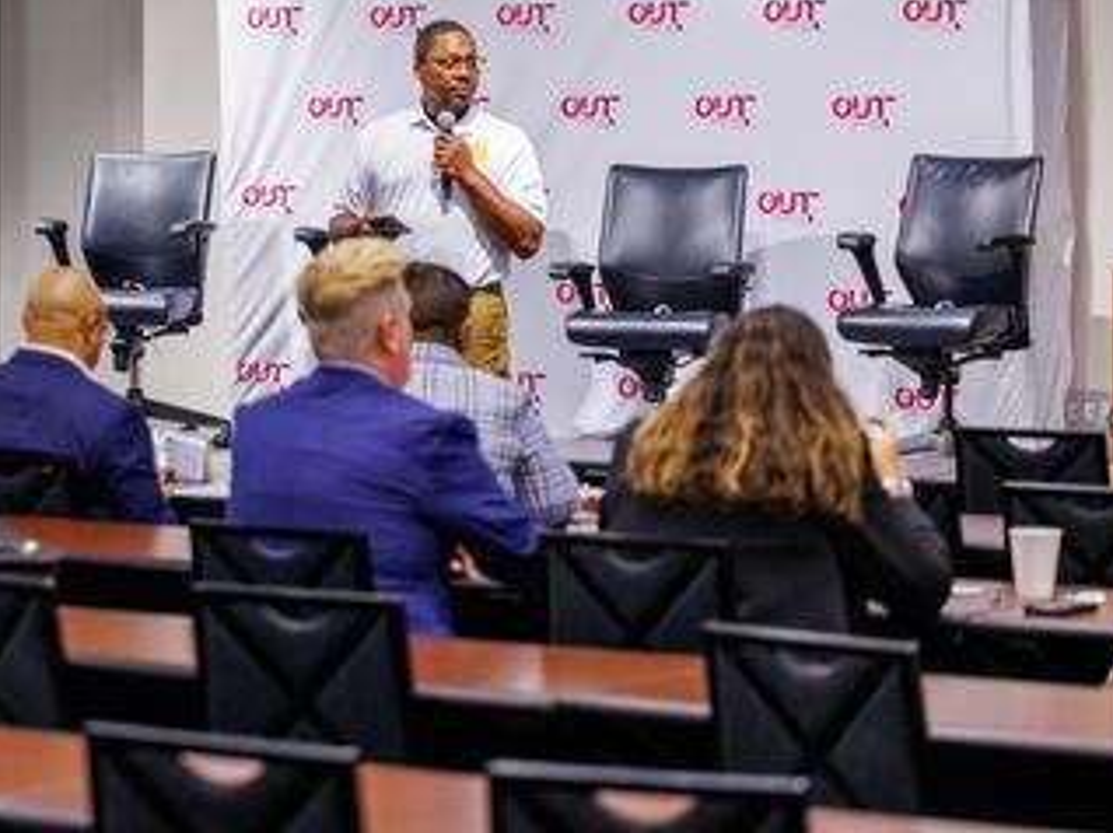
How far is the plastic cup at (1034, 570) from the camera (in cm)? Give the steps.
Edges: (1034, 526), (1034, 604)
True size ~ 12.8 cm
Size in pixels = 604 - 526 = 78 px
Focal length ~ 3850 px
Distance from the camera = focal length * true size / size in pixels = 3850 * 12.8 / 78 = 631.8 cm
